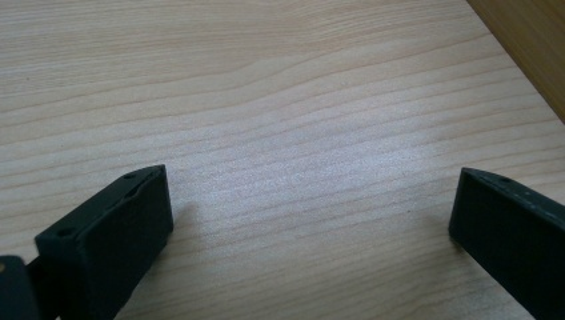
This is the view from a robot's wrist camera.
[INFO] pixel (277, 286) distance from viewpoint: 9cm
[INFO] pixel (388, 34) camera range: 14cm
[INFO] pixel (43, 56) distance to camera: 13cm
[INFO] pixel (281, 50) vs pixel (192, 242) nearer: pixel (192, 242)
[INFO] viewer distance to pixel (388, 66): 13cm
